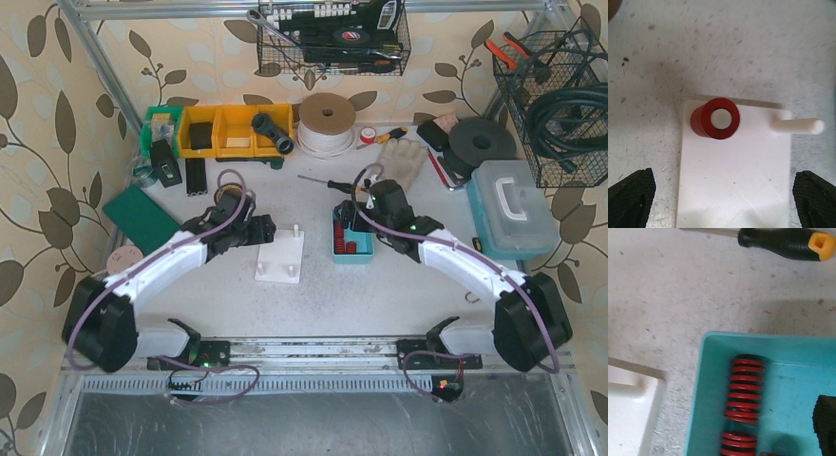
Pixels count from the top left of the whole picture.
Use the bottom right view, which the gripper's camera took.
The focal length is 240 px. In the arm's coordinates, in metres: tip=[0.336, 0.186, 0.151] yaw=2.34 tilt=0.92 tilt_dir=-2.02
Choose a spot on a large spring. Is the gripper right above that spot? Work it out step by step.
Large spring: pixel (746, 389)
Where the gripper would land: (771, 417)
Gap right in the picture ≈ -0.012 m
Gap up in the picture ≈ 0.022 m
Picture right, in the arm's axes = (cos(yaw), sin(yaw)) = (cos(2.34), sin(2.34)) = (-0.696, 0.718)
Picture up, in the arm's axes = (-sin(yaw), cos(yaw)) = (-0.718, -0.696)
Move = gap right × picture right + gap up × picture up = -0.012 × (-0.696, 0.718) + 0.022 × (-0.718, -0.696) = (-0.007, -0.024) m
New position = tip + move = (0.336, 0.186) + (-0.007, -0.024) = (0.329, 0.162) m
Length of the move = √((-0.007)² + (-0.024)²) = 0.025 m
Lined up (within 0.02 m)? 0.025 ≥ 0.02, so no
